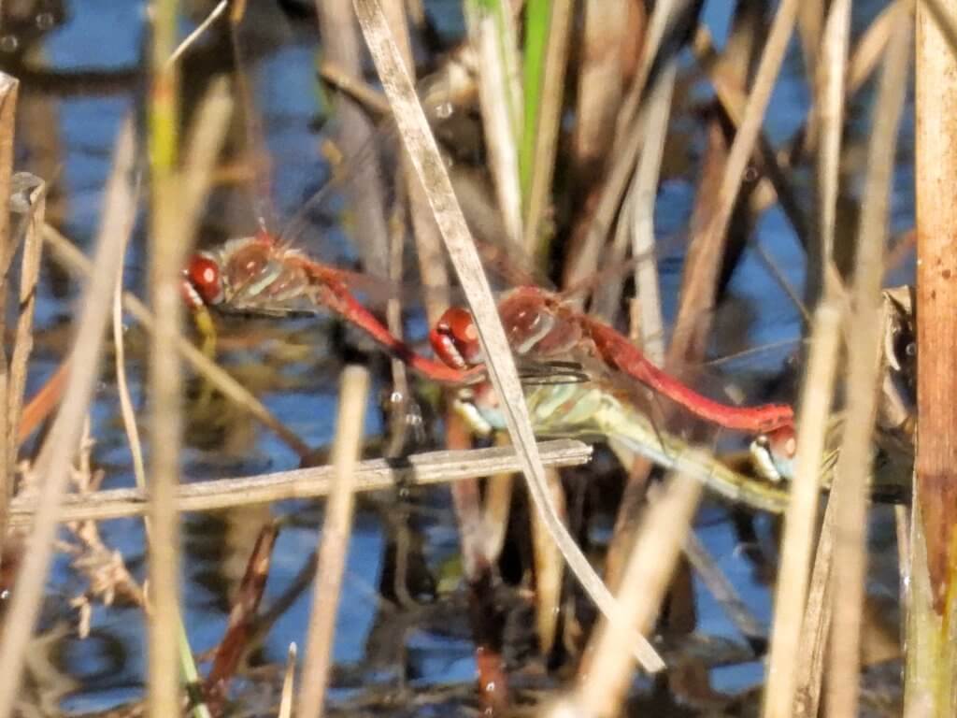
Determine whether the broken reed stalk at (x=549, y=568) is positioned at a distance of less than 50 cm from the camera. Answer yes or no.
yes
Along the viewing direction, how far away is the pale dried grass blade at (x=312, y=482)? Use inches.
11.5 in
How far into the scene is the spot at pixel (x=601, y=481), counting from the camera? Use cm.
35.4 cm
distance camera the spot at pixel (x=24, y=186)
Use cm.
28.1 cm
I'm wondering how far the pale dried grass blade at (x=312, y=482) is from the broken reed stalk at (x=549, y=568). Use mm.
56 mm
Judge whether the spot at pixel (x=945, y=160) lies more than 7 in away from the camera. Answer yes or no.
yes
